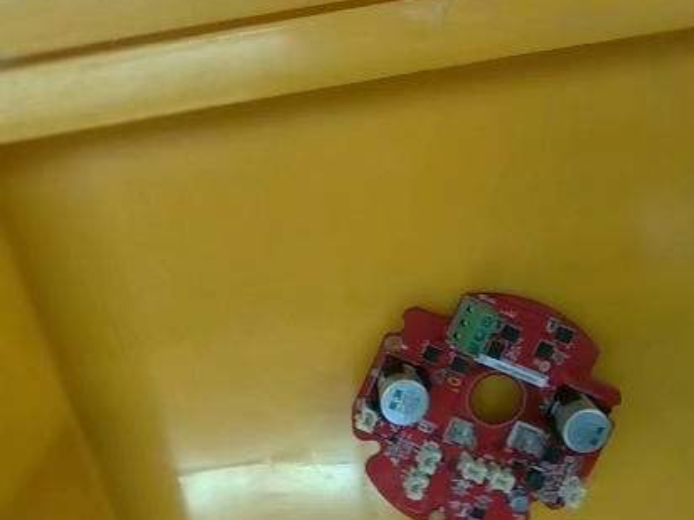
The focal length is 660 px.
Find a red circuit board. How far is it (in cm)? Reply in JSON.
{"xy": [472, 478], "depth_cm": 22.7}
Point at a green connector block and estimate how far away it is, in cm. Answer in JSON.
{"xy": [472, 323], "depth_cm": 22.0}
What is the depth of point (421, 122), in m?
0.206
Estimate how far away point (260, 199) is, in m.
0.213
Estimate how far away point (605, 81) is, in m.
0.203
